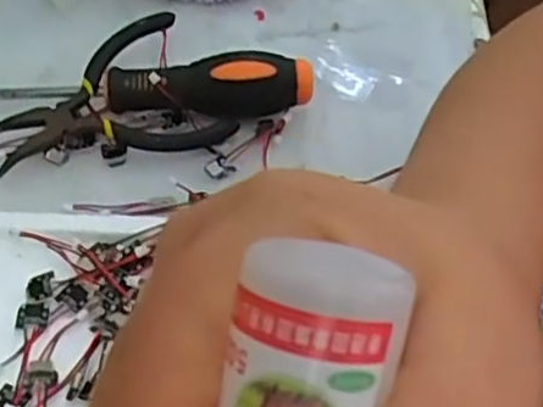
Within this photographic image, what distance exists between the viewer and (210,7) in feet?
1.453

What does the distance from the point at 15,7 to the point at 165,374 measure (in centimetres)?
37.9

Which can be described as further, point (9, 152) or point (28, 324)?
point (9, 152)

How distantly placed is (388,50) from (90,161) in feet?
0.599

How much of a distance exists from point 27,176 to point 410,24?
0.786ft

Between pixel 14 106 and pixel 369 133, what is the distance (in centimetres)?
18.3

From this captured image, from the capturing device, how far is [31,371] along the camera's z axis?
0.906ft

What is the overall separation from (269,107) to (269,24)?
0.081m

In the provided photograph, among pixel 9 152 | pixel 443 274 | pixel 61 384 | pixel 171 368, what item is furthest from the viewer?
pixel 9 152

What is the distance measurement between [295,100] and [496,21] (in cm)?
91.2

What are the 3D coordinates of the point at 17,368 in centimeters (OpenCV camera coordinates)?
(-9.6, 6.3, 27.9)

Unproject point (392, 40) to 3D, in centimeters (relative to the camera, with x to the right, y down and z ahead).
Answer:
(7.0, -9.4, 43.9)

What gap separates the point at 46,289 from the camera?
301 mm

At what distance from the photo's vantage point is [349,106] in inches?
15.71

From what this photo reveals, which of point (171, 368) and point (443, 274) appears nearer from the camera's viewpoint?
point (171, 368)

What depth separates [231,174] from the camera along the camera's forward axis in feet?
1.211

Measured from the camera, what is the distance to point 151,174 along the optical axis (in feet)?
1.191

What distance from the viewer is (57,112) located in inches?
14.32

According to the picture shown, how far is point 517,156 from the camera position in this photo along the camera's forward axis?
262 millimetres

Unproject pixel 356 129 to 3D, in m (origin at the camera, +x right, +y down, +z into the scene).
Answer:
(0.045, -0.039, 0.399)

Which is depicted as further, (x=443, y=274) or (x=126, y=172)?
(x=126, y=172)

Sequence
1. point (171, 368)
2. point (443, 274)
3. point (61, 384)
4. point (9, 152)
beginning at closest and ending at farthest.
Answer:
1. point (171, 368)
2. point (443, 274)
3. point (61, 384)
4. point (9, 152)

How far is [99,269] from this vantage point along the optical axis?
30.3 centimetres
